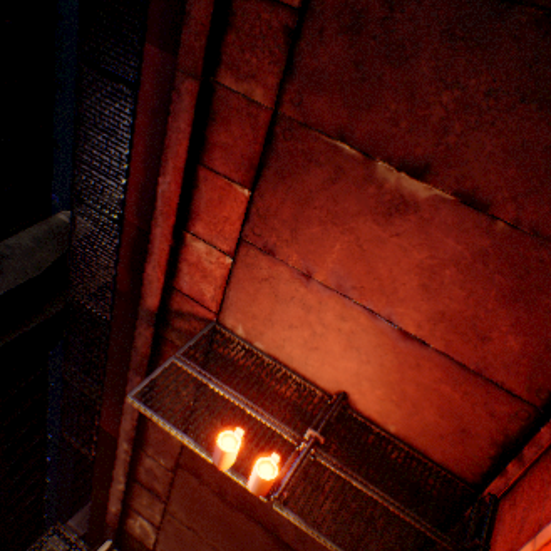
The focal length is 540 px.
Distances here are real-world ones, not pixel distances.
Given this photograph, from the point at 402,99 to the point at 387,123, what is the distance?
31 centimetres

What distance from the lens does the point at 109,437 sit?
13.0 metres

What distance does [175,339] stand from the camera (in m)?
9.72

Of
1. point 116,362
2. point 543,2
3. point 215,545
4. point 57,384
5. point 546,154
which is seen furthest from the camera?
point 57,384

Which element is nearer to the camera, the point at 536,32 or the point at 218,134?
the point at 536,32

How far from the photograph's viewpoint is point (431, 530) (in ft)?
23.2

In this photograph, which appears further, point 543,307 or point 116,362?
point 116,362

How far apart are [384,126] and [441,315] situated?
2503 millimetres

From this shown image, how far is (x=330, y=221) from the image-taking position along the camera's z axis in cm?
708

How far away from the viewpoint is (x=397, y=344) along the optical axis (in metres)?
7.41

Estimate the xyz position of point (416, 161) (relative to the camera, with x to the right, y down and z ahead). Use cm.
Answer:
(162, -133, 617)

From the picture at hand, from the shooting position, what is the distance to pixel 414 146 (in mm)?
6098

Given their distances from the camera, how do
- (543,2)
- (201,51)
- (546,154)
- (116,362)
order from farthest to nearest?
(116,362), (201,51), (546,154), (543,2)

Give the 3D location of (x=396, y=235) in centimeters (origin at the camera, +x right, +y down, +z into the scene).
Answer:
(150, -51, 670)

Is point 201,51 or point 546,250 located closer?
point 546,250

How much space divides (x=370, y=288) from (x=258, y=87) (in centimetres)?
301

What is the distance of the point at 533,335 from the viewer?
252 inches

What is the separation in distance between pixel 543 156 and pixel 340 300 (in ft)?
10.5

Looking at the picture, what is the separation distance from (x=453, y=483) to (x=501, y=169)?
4.77 metres

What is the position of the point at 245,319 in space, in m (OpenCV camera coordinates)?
(-0.49, 0.69, 8.65)

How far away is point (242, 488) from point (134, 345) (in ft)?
11.8

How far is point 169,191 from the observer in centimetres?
798

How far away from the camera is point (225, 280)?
8463mm
